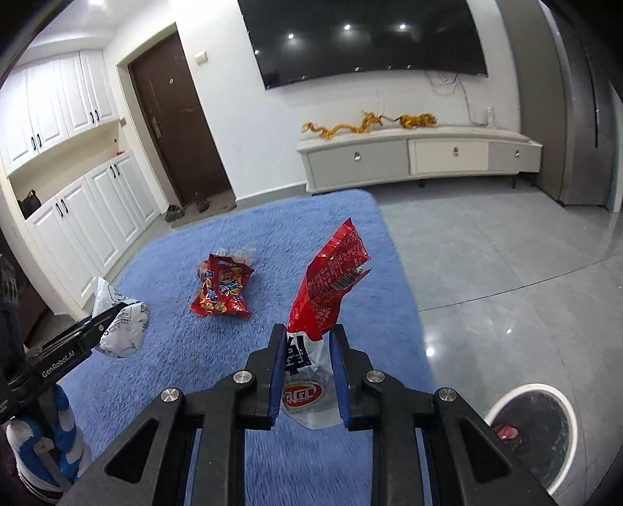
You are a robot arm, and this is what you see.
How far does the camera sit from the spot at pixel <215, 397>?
That's 6.8 cm.
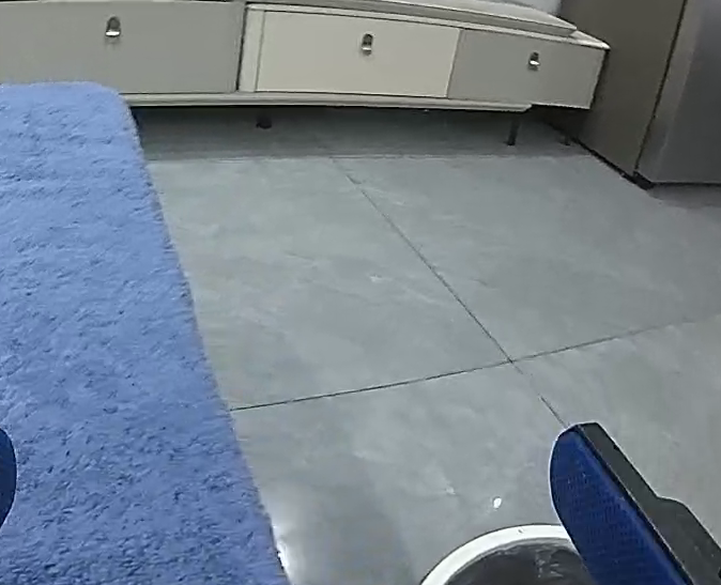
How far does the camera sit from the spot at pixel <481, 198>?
That's 161.6 cm.
